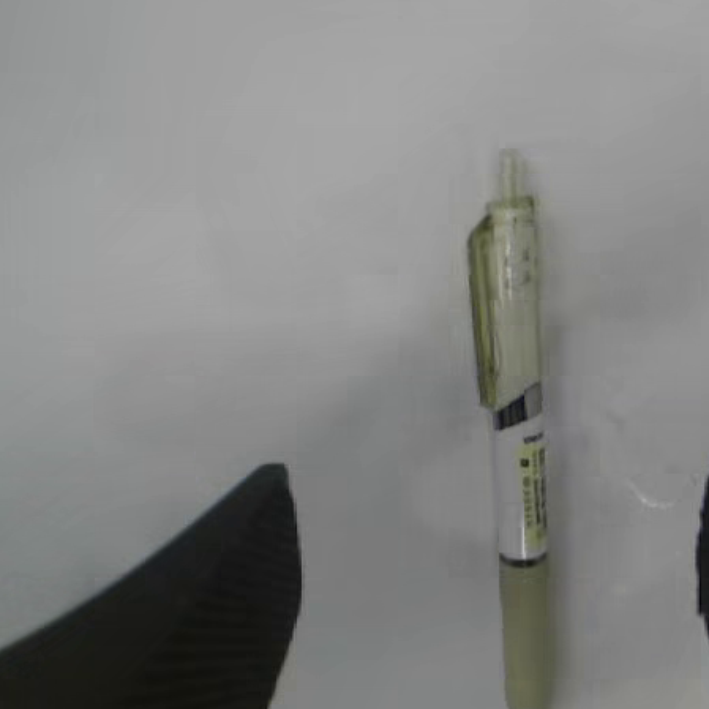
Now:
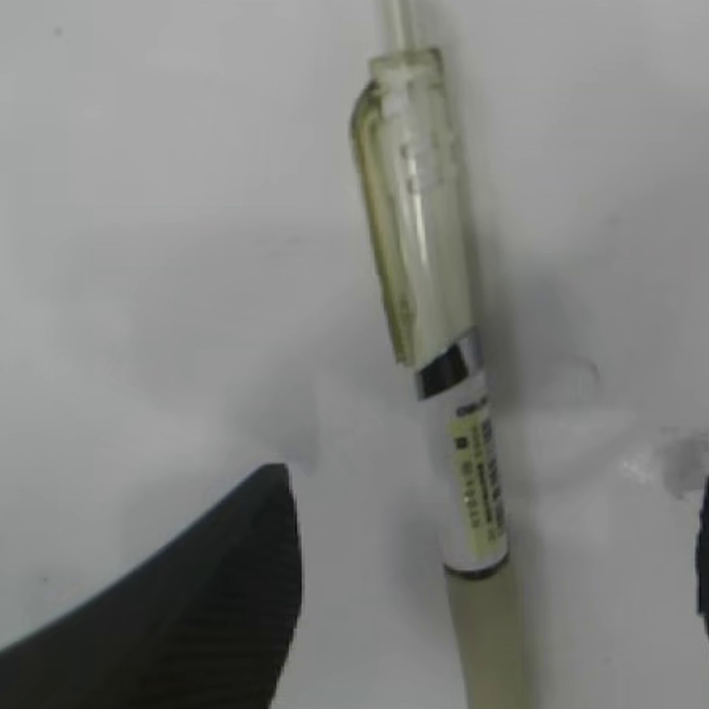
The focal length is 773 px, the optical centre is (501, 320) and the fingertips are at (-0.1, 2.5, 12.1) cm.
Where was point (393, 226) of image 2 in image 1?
[489, 309]
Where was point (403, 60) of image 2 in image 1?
[509, 204]
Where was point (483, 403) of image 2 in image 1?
[541, 436]
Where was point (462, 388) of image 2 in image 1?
[528, 424]
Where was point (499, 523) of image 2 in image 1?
[544, 526]
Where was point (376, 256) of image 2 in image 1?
[474, 327]
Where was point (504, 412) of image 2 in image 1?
[554, 449]
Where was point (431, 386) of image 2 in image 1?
[506, 421]
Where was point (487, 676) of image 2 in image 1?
[521, 647]
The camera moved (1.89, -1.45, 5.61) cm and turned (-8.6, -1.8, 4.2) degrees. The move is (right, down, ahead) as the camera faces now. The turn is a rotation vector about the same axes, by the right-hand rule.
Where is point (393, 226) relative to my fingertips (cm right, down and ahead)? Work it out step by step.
Same point in image 1: (489, 309)
Lens distortion: small
Without the rotation = (489, 309) rotated by (8.6, 1.8, -4.2) degrees = (508, 192)
Shift in x = 508 - 393 = 115 px
Pixels from centre = 508 - 501 = 7 px
Depth = (focal length * move right - pixels from centre * move ahead) / shift = (773 * 1.89 - 7 * 5.61) / 115 = (1460.97 - 39.27) / 115 = 1421.7 / 115 = 12.4 cm
Right of the camera = (x - centre x) * depth / focal length = (393 - 501) * 12.4 / 773 = -1.7 cm
Down from the camera = (y - centre y) * depth / focal length = (226 - 320) * 12.4 / 773 = -1.5 cm
Offset = (right, down, depth) - fingertips = (-1.7, -1.5, 12.4) - (-0.1, 2.5, 12.1) = (-1.6, -4.0, 0.3) cm
Between the fingers? no
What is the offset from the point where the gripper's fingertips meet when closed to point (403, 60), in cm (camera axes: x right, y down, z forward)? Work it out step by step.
Same point in image 1: (509, 204)
Lens distortion: small
Without the rotation = (509, 204) rotated by (8.6, 1.8, -4.2) degrees = (521, 80)
Shift in x = 521 - 403 = 118 px
Pixels from centre = 521 - 501 = 20 px
Depth = (focal length * move right - pixels from centre * move ahead) / shift = (773 * 1.89 - 20 * 5.61) / 118 = (1460.97 - 112.2) / 118 = 1348.77 / 118 = 11.4 cm
Right of the camera = (x - centre x) * depth / focal length = (403 - 501) * 11.4 / 773 = -1.4 cm
Down from the camera = (y - centre y) * depth / focal length = (60 - 320) * 11.4 / 773 = -3.8 cm
Offset = (right, down, depth) - fingertips = (-1.4, -3.8, 11.4) - (-0.1, 2.5, 12.1) = (-1.3, -6.3, -0.7) cm
Between the fingers? no
